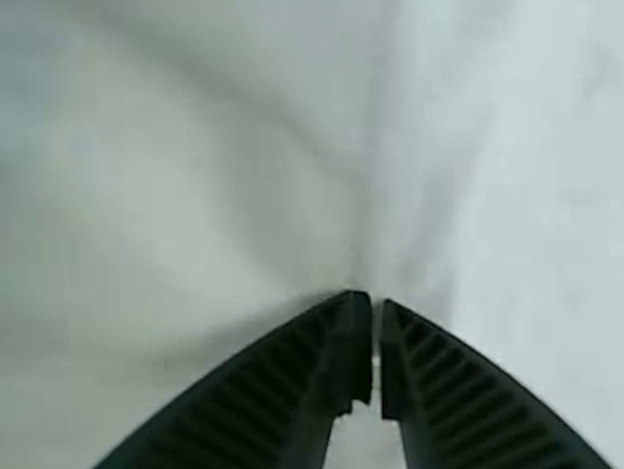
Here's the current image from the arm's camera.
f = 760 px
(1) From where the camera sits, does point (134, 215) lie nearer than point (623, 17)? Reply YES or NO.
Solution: NO
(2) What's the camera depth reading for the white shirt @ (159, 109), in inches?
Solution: 5.3
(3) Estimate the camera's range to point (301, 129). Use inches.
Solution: 5.2
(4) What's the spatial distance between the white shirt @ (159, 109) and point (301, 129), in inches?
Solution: 1.0
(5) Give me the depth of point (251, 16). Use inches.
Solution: 5.0
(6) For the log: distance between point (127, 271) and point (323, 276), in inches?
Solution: 1.4
